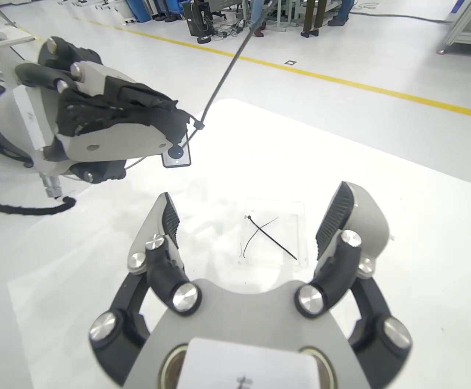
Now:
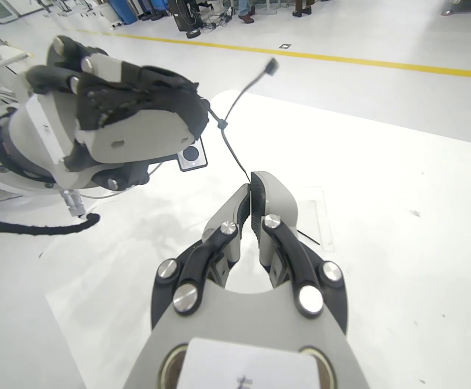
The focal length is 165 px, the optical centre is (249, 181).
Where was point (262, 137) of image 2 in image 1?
[255, 148]
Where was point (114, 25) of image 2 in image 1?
[127, 22]
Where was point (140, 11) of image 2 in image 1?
[155, 12]
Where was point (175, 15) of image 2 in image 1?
[188, 20]
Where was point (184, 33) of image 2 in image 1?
[195, 38]
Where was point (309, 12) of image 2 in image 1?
[316, 34]
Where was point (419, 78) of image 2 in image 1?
[412, 107]
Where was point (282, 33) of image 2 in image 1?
[288, 50]
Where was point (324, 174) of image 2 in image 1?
[309, 190]
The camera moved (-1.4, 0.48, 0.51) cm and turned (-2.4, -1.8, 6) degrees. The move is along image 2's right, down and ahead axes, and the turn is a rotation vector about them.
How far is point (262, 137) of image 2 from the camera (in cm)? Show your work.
Match in image 1: (255, 148)
Lens distortion: small
Without the rotation = (255, 148) rotated by (2.4, 1.8, -6) degrees = (256, 140)
Shift in x = 256 - 262 = -6 px, too small to triangulate
Estimated depth ~ 38.6 cm
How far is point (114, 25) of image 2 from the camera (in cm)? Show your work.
Match in image 1: (127, 22)
Lens distortion: small
Without the rotation = (127, 22) rotated by (2.4, 1.8, -6) degrees = (114, 26)
Shift in y = 26 - 25 = 1 px, too small to triangulate
Estimated depth ~ 379.5 cm
